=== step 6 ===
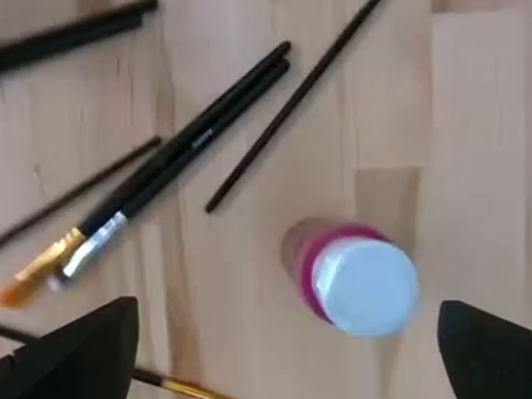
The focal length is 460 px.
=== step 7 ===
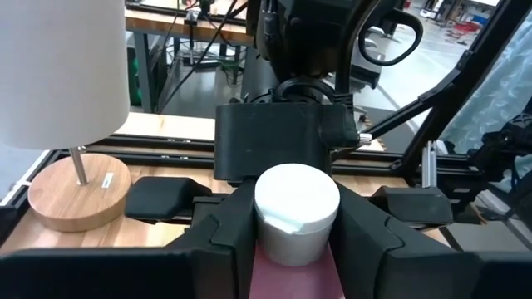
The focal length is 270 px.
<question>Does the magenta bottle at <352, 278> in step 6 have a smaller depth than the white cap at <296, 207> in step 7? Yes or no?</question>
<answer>No.</answer>
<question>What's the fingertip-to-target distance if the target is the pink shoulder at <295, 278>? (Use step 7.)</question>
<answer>3 centimetres.</answer>
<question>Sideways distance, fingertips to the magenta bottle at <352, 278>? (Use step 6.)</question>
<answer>Right 2 centimetres.</answer>
